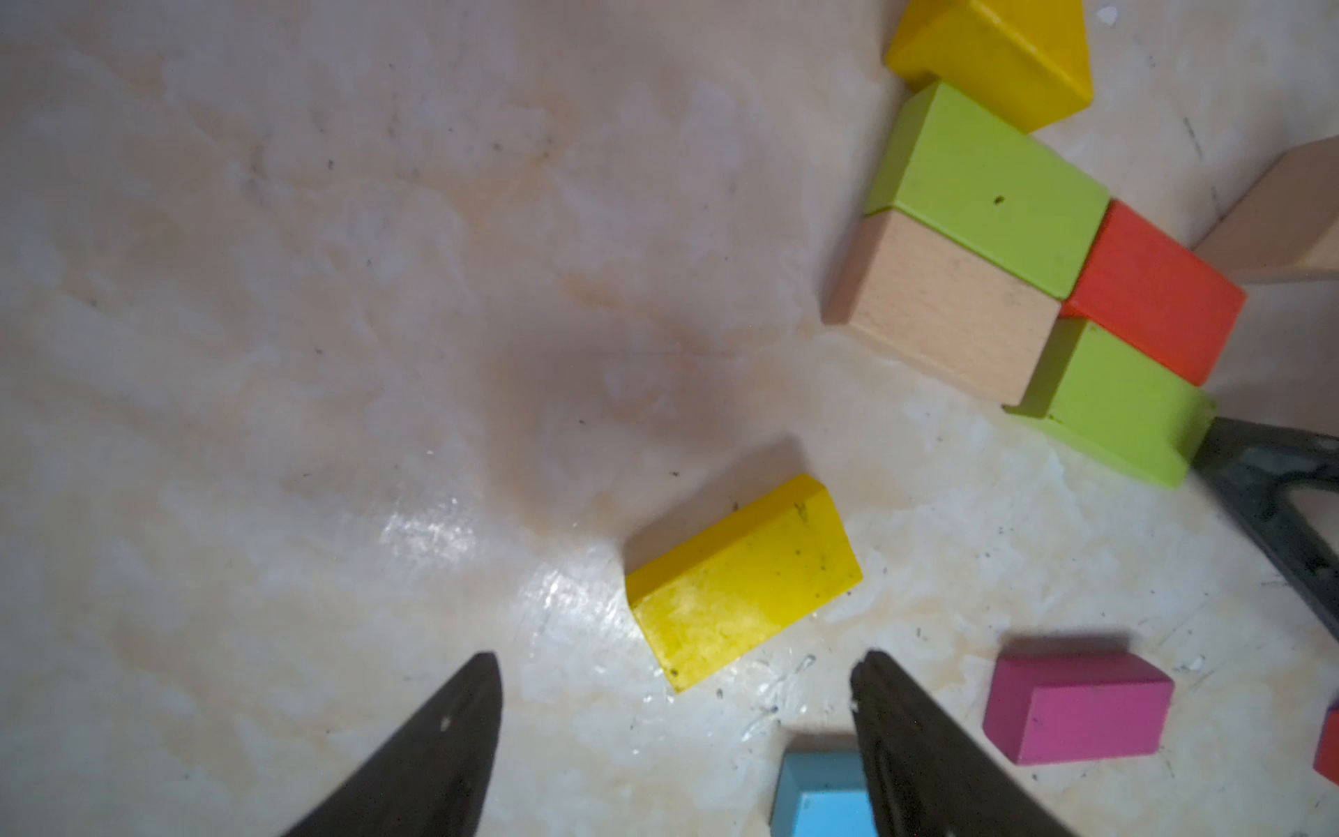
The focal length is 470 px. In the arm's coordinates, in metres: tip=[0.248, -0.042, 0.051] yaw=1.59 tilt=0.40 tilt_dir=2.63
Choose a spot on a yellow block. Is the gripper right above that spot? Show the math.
Yellow block: at (740, 580)
Spot straight below the gripper: (655, 607)
Offset right in the image ≈ 0.023 m
Offset up in the image ≈ 0.006 m
Image right, in the arm's axes = (cos(yaw), sin(yaw)) = (cos(1.59), sin(1.59)) = (-0.019, 1.000)
Image up, in the arm's axes = (-sin(yaw), cos(yaw)) = (-1.000, -0.019)
Move = offset right · image right + offset up · image up = 0.023 · (-0.019, 1.000) + 0.006 · (-1.000, -0.019) = (-0.006, 0.023) m
Target = tip + move = (0.248, -0.042) + (-0.006, 0.023) = (0.242, -0.019) m
Length of the move = √((-0.006)² + 0.023²) = 0.024 m
Lined up (within 0.02 m)? 0.024 ≥ 0.02, so no
